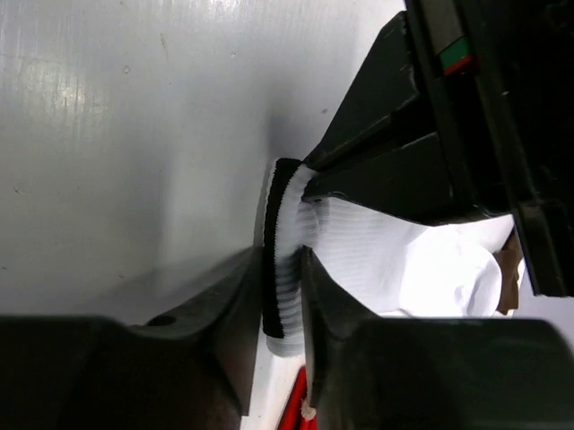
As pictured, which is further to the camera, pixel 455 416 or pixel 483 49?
pixel 483 49

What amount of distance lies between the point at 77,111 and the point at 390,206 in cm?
9.0

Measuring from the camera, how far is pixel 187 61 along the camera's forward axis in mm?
115

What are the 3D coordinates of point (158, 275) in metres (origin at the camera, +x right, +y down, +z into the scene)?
(-0.047, 0.022, 0.123)

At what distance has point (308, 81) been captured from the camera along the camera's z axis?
15.4 cm

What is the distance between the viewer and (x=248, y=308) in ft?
0.37

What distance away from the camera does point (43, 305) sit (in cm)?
10.0

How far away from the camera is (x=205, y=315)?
0.263ft

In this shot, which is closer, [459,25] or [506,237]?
[459,25]

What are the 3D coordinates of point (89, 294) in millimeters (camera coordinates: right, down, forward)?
(-63, 25, 108)

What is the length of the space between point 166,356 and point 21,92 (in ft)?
0.27

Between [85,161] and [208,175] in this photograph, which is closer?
[85,161]

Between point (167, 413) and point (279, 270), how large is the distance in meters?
0.09

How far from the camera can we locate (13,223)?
0.09 metres

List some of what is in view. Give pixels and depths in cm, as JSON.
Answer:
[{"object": "folded cuff", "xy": [285, 270], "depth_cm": 14.5}]

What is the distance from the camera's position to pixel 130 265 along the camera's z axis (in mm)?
115

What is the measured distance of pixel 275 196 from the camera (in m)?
0.14

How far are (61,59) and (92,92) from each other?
1.0 centimetres
